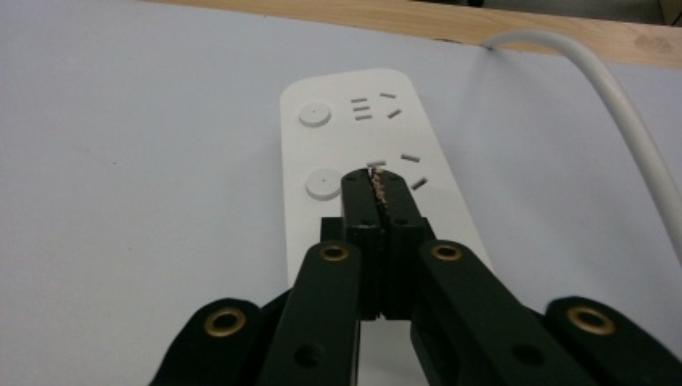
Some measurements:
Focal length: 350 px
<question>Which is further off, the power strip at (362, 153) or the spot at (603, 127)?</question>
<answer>spot at (603, 127)</answer>
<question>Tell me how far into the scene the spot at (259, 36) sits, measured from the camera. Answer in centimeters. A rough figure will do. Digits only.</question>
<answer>28</answer>
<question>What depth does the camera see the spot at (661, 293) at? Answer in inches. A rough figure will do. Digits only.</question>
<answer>5</answer>
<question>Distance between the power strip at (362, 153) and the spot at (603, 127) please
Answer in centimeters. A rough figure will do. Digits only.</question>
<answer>14</answer>
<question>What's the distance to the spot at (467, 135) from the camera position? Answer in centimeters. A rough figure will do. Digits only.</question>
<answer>19</answer>
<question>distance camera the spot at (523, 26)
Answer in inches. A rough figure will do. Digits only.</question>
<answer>11</answer>
